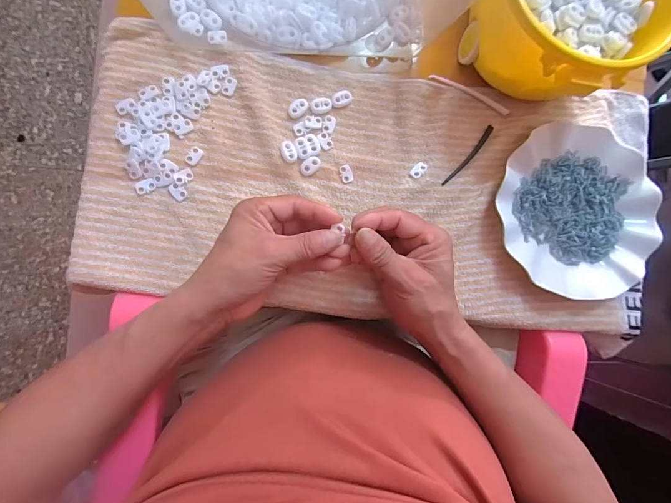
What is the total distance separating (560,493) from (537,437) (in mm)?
52

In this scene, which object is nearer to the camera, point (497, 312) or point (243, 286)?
point (243, 286)

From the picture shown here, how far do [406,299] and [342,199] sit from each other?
4.79 inches

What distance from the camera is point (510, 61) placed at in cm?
32.5

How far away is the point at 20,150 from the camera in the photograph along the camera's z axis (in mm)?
755

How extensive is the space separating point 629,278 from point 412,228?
0.886 ft

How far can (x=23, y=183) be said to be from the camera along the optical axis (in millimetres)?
753

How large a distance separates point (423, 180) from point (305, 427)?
25.7 cm

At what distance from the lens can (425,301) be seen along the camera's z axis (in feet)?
0.977

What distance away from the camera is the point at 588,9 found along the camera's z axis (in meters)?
0.326

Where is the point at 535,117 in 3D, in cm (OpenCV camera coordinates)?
(21.9, -14.8, 38.5)

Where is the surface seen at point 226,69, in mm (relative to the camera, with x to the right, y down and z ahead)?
(-111, -185, 340)

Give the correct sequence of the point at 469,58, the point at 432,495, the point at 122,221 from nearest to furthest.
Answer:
1. the point at 432,495
2. the point at 122,221
3. the point at 469,58

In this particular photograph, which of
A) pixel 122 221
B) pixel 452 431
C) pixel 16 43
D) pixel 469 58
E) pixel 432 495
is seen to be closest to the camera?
pixel 432 495

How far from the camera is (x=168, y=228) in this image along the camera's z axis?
0.329 m

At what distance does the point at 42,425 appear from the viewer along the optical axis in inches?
9.98

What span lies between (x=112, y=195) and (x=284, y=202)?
174 millimetres

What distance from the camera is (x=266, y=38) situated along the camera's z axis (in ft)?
1.120

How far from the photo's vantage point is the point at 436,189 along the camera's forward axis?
37.2 cm

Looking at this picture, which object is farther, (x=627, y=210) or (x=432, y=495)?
(x=627, y=210)

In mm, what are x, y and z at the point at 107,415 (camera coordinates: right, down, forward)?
(-178, 128, 270)

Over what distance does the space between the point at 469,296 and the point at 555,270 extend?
0.321ft

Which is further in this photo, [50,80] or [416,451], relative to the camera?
[50,80]
